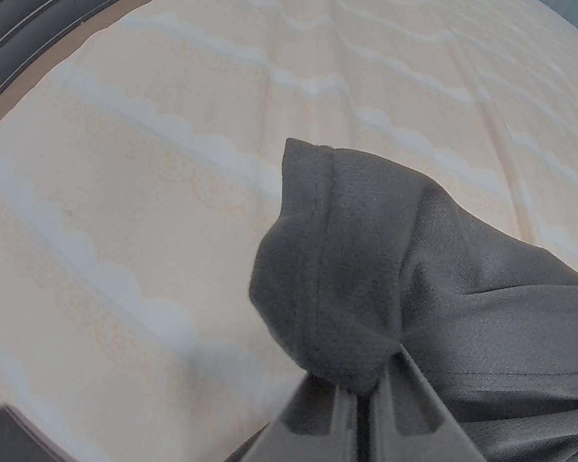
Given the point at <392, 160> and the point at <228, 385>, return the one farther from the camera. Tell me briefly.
The point at <392, 160>, I'd say.

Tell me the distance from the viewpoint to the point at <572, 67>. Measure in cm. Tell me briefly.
The point at <572, 67> sits about 20.9 cm away.

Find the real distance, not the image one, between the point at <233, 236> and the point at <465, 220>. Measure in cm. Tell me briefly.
roughly 11.4 cm

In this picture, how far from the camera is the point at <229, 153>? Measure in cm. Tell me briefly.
The point at <229, 153> sits about 12.7 cm away.

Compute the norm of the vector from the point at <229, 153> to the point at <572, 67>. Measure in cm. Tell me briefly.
56.6 cm

